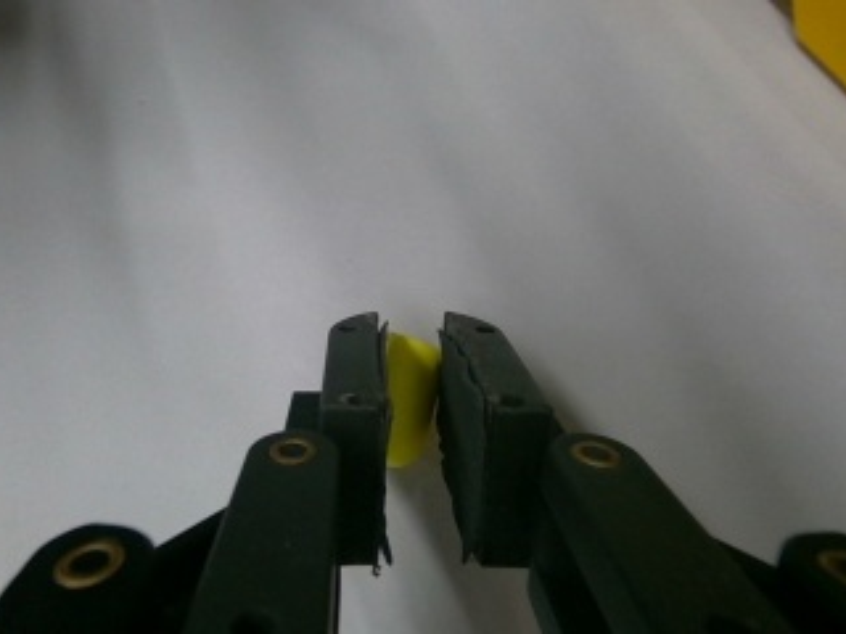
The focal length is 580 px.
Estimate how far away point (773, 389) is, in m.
0.108
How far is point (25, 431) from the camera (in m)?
0.135
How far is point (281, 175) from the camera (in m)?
0.150
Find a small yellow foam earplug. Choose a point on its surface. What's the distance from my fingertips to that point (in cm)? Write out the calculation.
Where the fingertips would meet: at (399, 350), depth ≈ 11.2 cm
Small yellow foam earplug: at (411, 352), depth ≈ 9.3 cm
Ahead = object depth - fingertip depth = 9.3 - 11.2 = -1.9 cm
Right of the fingertips ≈ 0.0 cm
Down from the fingertips ≈ -0.1 cm
Straight-line distance = √(ahead² + right² + down²) = √((-1.9)² + 0.0² + (-0.1)²) = 1.9 cm
